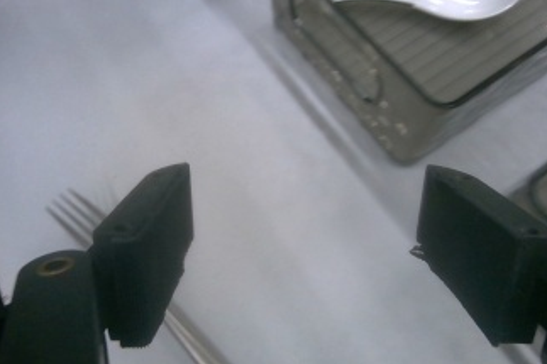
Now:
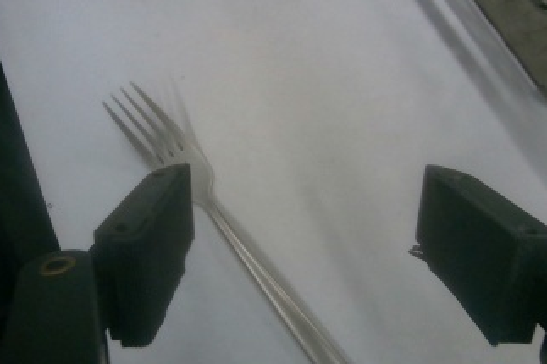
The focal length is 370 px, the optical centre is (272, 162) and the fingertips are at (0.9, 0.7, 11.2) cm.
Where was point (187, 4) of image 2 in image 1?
[116, 117]
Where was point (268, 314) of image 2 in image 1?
out of view
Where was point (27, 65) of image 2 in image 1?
out of view
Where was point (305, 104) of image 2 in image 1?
[213, 187]
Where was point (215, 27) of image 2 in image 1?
[140, 134]
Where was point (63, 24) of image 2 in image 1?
[15, 144]
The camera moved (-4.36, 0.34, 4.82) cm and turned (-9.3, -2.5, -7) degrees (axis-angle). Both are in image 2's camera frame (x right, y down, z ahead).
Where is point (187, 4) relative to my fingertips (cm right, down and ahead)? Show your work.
Match in image 1: (116, 117)
Lens distortion: small
Without the rotation = (116, 117) rotated by (9.3, 2.5, 7) degrees = (140, 37)
Shift in x = 140 - 187 = -47 px
Pixels from centre = 140 - 272 = -132 px
Depth = (focal length * move right - pixels from centre * move ahead) / shift = (370 * (-4.36) - (-132) * 4.82) / (-47) = (-1613.2 - (-636.24)) / (-47) = -976.96 / (-47) = 20.8 cm
Right of the camera = (x - centre x) * depth / focal length = (187 - 272) * 20.8 / 370 = -4.8 cm
Down from the camera = (y - centre y) * depth / focal length = (4 - 162) * 20.8 / 370 = -8.9 cm
From the fingertips = (right, down, depth) - fingertips = (-4.8, -8.9, 20.8) - (0.9, 0.7, 11.2) = (-5.7, -9.6, 9.6) cm
Is that point where the fingertips would close? no
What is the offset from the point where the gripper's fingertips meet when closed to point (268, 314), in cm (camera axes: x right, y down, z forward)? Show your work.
Match in image 1: out of view, so can't triangulate
Depth by eye: about 16.6 cm
Right of the camera = (x - centre x) * depth / focal length = (268 - 272) * 16.6 / 370 = -0.2 cm
Down from the camera = (y - centre y) * depth / focal length = (314 - 162) * 16.6 / 370 = 6.8 cm
From the fingertips = (right, down, depth) - fingertips = (-0.2, 6.8, 16.6) - (0.9, 0.7, 11.2) = (-1.1, 6.1, 5.4) cm
Is that point where the fingertips would close? no
